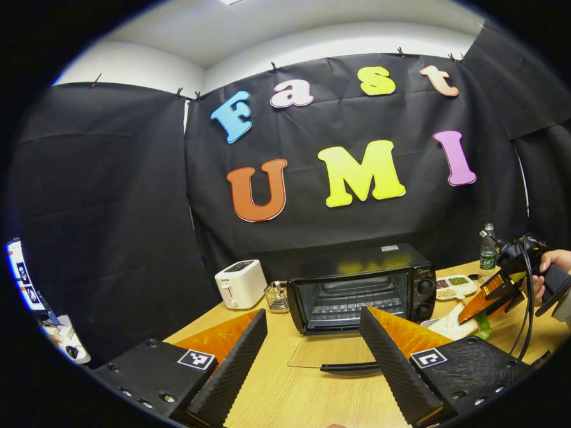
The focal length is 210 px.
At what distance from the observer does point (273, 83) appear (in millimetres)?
965

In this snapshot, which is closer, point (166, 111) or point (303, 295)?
point (303, 295)

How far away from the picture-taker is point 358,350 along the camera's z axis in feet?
1.062

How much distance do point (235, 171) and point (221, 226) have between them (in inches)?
12.40

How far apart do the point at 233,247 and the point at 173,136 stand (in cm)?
77.3

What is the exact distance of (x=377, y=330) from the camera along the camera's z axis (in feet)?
0.309

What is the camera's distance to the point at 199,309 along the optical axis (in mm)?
891

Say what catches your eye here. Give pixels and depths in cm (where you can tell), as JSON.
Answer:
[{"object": "white toaster", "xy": [239, 283], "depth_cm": 64.2}, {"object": "black electric oven", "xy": [356, 285], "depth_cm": 59.0}, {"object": "small glass holder", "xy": [276, 296]}, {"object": "wooden table", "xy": [293, 403]}]

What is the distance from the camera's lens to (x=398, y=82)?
72.3 cm

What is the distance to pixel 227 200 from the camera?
3.256 feet

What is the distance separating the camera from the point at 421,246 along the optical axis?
68.8 cm

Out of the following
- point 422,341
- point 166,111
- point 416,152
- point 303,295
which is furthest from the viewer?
point 166,111

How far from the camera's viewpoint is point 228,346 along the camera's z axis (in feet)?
0.279

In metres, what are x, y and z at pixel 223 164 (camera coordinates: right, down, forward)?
(-0.331, -0.294, 1.022)

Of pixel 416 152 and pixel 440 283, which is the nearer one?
pixel 440 283

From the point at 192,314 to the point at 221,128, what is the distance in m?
1.143

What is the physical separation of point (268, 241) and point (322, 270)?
484 mm

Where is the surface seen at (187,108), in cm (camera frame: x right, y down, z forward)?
(-67.9, -78.7, 107.4)
